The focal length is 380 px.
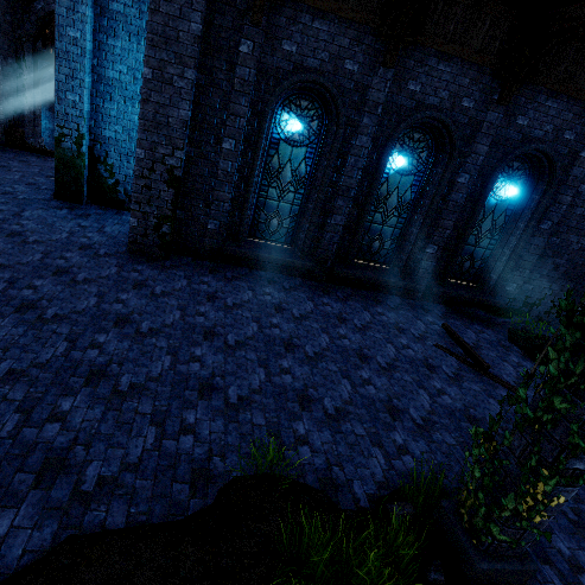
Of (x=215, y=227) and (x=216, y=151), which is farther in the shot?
(x=215, y=227)

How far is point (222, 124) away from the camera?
862 centimetres

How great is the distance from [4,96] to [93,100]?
9.22 m

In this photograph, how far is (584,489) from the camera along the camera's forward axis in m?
5.74

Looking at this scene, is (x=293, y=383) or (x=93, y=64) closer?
(x=293, y=383)

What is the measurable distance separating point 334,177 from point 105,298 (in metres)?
6.03

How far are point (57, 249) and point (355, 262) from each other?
750 cm

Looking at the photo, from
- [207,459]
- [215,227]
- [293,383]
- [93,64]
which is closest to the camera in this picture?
[207,459]

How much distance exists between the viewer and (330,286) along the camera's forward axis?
10.6 meters

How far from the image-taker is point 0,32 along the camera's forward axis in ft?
49.0

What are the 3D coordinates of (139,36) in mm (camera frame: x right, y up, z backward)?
(-4105, 6829, -10077)

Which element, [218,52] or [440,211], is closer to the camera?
[218,52]

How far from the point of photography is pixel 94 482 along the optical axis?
145 inches

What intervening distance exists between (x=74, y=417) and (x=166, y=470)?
1320 millimetres

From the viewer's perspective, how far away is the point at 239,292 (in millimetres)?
8672

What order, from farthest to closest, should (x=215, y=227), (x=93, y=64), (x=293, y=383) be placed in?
(x=93, y=64)
(x=215, y=227)
(x=293, y=383)

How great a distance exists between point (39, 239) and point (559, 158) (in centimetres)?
1303

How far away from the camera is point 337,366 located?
22.8ft

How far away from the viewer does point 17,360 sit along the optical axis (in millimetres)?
4866

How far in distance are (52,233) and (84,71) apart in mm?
4581

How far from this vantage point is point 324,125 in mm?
9375

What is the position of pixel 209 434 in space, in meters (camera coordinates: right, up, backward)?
(-1.04, -1.79, -4.65)

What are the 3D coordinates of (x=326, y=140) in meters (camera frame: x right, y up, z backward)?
(0.80, 3.62, -9.24)
